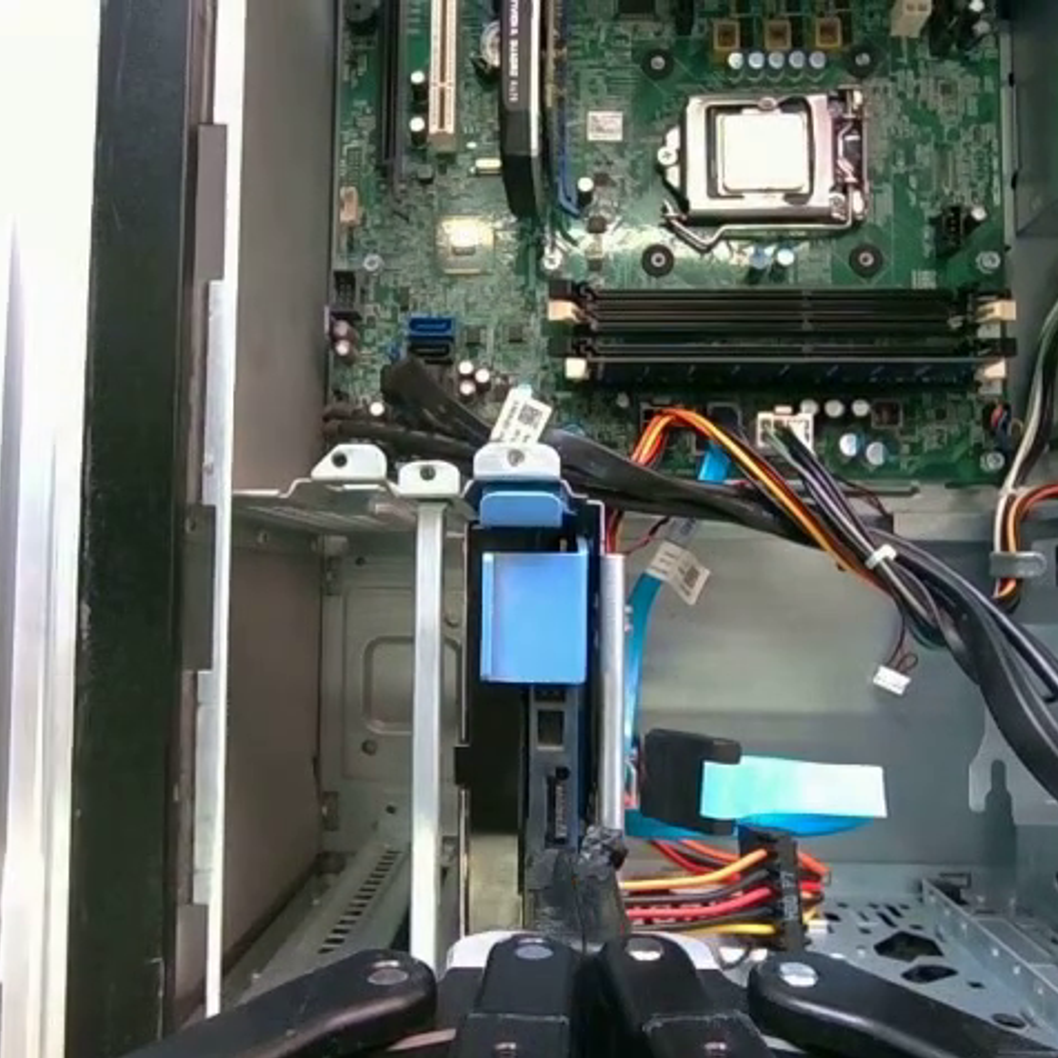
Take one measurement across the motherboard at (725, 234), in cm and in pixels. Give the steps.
Actual size ≈ 24.1 cm
Edge pixels: (337, 222), (1003, 243)
Apparent size = √((1003 − 337)² + (243 − 222)²) = 666 px
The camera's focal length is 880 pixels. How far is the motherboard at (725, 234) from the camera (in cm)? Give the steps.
Distance from the camera = focal length × actual size / apparent size = 880 × 24.1 / 666 = 31.8 cm
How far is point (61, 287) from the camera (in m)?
0.351
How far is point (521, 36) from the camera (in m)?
0.254
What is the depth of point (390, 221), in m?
0.324
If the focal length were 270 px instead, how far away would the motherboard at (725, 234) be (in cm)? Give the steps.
Distance from the camera = focal length × actual size / apparent size = 270 × 24.1 / 666 = 9.8 cm
